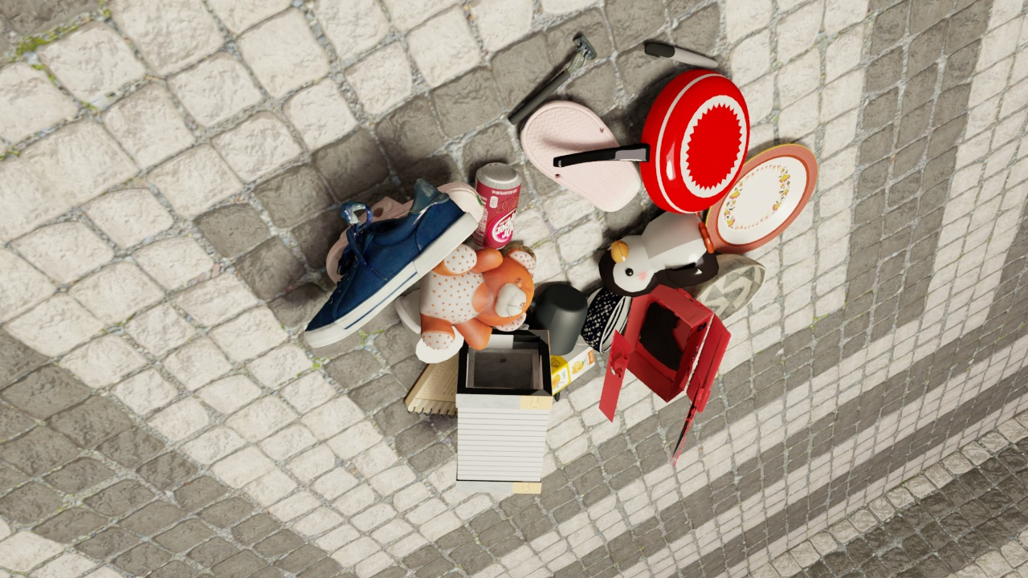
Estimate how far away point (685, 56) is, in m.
1.019
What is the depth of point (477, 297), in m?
0.996
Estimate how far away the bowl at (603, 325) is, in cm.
128.0
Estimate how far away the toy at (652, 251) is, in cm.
120.6
